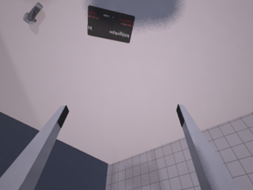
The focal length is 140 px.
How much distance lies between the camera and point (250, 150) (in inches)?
15.54

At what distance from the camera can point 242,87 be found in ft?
1.207

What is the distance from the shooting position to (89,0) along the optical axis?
0.768ft

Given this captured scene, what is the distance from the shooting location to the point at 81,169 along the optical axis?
91.52 inches

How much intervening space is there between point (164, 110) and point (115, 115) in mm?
152

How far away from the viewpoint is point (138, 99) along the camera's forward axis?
39.9cm

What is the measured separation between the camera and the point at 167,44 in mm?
287

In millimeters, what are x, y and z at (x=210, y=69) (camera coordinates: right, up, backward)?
(210, 64, -329)

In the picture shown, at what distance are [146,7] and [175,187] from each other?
523mm

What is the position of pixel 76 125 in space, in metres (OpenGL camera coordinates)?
(-0.165, -0.100, -0.483)

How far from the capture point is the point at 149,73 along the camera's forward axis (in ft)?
1.107

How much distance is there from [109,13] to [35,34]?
15.3 centimetres

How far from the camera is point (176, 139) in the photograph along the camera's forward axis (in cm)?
55.0

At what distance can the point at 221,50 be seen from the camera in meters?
0.295

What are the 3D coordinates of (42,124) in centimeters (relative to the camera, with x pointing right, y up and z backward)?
(-27.1, -9.4, -47.7)

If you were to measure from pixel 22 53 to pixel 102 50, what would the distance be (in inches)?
6.65
